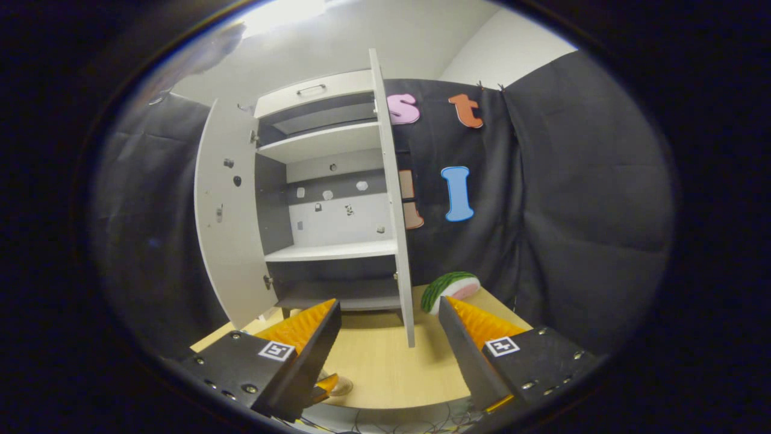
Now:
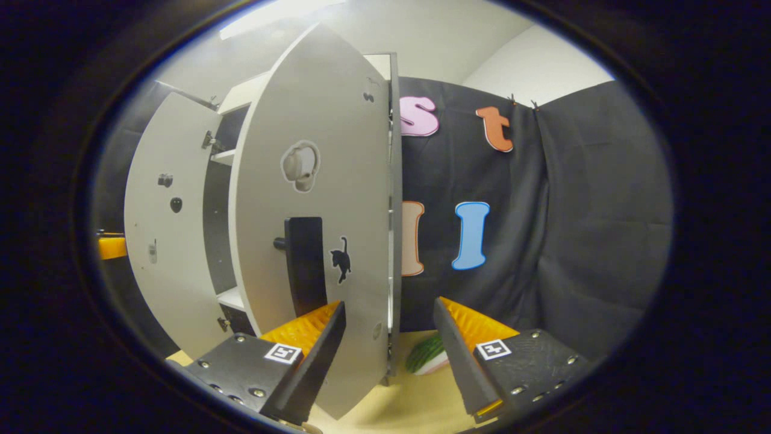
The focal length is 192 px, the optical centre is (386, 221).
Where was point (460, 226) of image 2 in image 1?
[447, 186]
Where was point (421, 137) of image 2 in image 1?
[408, 124]
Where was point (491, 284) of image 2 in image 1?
[483, 233]
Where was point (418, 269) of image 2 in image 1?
[419, 222]
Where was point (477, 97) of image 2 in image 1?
[449, 87]
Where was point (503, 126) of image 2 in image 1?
[473, 108]
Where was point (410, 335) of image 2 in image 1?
[420, 287]
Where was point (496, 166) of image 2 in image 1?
[470, 139]
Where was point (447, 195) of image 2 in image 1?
[433, 165]
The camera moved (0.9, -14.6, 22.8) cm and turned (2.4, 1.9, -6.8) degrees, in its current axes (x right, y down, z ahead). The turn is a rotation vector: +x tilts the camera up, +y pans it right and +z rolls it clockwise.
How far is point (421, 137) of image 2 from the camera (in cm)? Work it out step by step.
Match in image 1: (408, 124)
Lens distortion: too large to triangulate
Estimated depth ≈ 68.7 cm
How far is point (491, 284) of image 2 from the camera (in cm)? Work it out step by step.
Match in image 1: (483, 233)
Lens distortion: too large to triangulate
Estimated depth ≈ 75.4 cm
